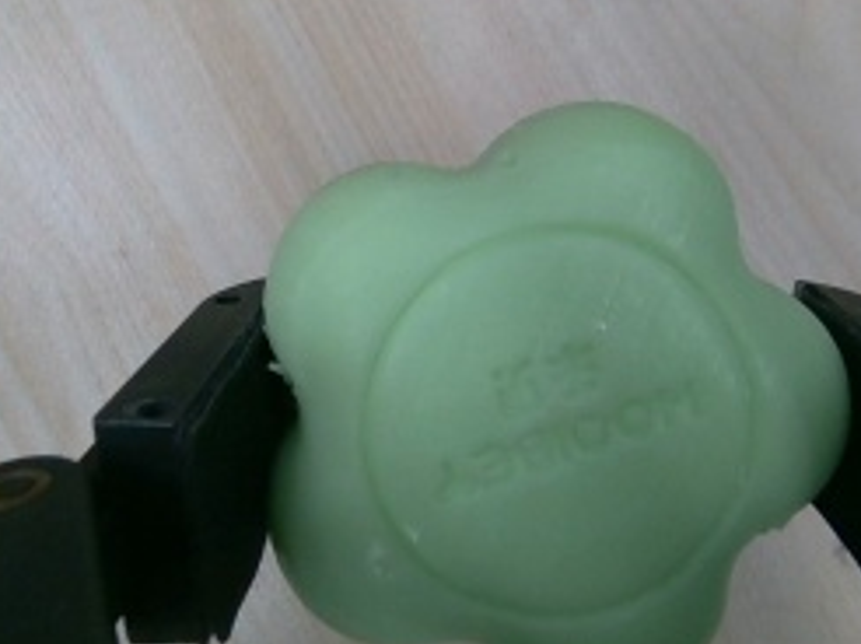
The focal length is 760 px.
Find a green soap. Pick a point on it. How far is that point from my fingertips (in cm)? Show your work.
Where the fingertips would meet: pixel (523, 327), depth ≈ 11.2 cm
Green soap: pixel (572, 390), depth ≈ 6.9 cm
Forward = object depth − fingertip depth = 6.9 − 11.2 = -4.3 cm
Right of the fingertips ≈ 0.1 cm
Down from the fingertips ≈ 0.3 cm
Distance = √(forward² + right² + down²) = √((-4.3)² + 0.1² + 0.3²) = 4.3 cm
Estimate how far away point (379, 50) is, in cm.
15.0
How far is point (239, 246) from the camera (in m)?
0.15
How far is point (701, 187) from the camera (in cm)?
7.4
